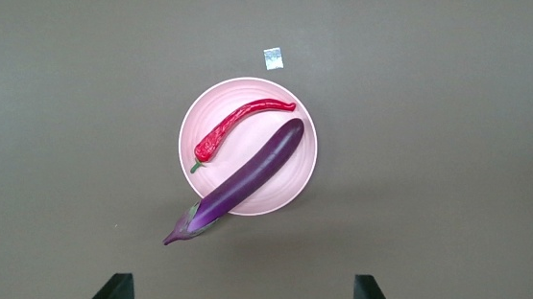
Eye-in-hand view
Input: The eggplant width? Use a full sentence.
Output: Edge to edge, the eggplant spans 1.5 inches.
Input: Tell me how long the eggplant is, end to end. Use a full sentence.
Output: Judging from the image, the eggplant is about 9.2 inches long.
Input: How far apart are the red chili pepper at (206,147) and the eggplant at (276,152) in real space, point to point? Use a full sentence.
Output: The Euclidean distance from the red chili pepper at (206,147) to the eggplant at (276,152) measures 4.0 inches.
